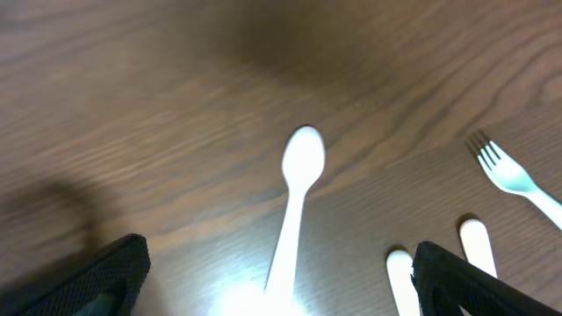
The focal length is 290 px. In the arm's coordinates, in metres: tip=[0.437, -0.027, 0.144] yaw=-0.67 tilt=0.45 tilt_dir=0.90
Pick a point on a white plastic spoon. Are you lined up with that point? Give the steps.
White plastic spoon: pixel (475, 240)
Spot straight below the gripper: (279, 201)
Gap right in the image: about 0.172 m
Gap up in the image: about -0.032 m
Image right, in the arm's axes = (cos(yaw), sin(yaw)) = (cos(-0.67), sin(-0.67)) = (0.784, -0.621)
Image up, in the arm's axes = (-sin(yaw), cos(yaw)) = (0.621, 0.784)
Move = gap right * image right + gap up * image up = 0.172 * (0.784, -0.621) + (-0.032) * (0.621, 0.784) = (0.115, -0.132) m
New position = tip + move = (0.437, -0.027) + (0.115, -0.132) = (0.552, -0.159) m
Distance to move = sqrt(0.115^2 + (-0.132)^2) = 0.175 m
Lined up (within 0.02 m)? 0.175 >= 0.02, so no
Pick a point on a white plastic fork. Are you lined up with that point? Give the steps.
White plastic fork: pixel (507, 175)
Spot straight below the gripper: (279, 201)
Gap right in the image: about 0.196 m
Gap up in the image: about 0.024 m
Image right, in the arm's axes = (cos(yaw), sin(yaw)) = (cos(-0.67), sin(-0.67)) = (0.784, -0.621)
Image up, in the arm's axes = (-sin(yaw), cos(yaw)) = (0.621, 0.784)
Move = gap right * image right + gap up * image up = 0.196 * (0.784, -0.621) + 0.024 * (0.621, 0.784) = (0.169, -0.103) m
New position = tip + move = (0.437, -0.027) + (0.169, -0.103) = (0.606, -0.130) m
Distance to move = sqrt(0.169^2 + (-0.103)^2) = 0.198 m
Lined up (within 0.02 m)? 0.198 >= 0.02, so no
